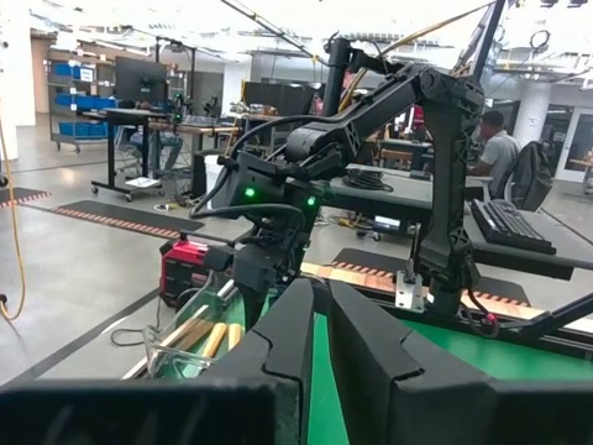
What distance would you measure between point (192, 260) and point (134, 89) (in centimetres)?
261.4

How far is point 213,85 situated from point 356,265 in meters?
3.622

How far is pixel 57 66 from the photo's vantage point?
5.255m

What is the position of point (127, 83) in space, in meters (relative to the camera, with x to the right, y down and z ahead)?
(-1.664, -1.371, 3.894)

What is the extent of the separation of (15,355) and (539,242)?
206.0 centimetres

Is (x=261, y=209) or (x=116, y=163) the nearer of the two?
(x=261, y=209)

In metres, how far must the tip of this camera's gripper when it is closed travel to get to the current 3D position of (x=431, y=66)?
0.519

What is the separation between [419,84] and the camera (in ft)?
1.751

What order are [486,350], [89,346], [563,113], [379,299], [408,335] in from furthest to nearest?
[563,113], [89,346], [379,299], [486,350], [408,335]

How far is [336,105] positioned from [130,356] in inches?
57.39

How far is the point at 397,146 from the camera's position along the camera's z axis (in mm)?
3467

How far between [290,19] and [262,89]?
3.203 feet

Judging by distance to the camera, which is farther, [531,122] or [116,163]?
[531,122]

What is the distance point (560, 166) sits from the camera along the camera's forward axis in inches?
210.07

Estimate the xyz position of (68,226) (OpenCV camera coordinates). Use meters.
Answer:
(-1.905, 0.037, 3.271)

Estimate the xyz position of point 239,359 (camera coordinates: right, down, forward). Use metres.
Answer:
(-0.009, 0.021, 0.062)

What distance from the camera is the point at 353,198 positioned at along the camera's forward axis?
3.649ft

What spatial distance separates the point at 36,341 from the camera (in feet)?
5.985

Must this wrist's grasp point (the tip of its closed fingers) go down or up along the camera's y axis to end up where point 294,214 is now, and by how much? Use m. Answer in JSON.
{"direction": "up", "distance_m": 0.029}

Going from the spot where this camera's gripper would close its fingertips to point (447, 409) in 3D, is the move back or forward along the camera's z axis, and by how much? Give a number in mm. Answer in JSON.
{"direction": "back", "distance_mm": 65}

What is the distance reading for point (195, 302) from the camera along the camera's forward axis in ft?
2.121

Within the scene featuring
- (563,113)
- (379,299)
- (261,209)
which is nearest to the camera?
(261,209)

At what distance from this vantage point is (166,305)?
2.291m

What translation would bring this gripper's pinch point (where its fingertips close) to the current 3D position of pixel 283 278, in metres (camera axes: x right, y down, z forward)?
(-0.023, 0.048, 0.375)

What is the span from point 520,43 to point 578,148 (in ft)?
5.064

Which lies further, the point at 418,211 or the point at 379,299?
the point at 418,211

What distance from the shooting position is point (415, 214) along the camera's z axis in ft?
3.531
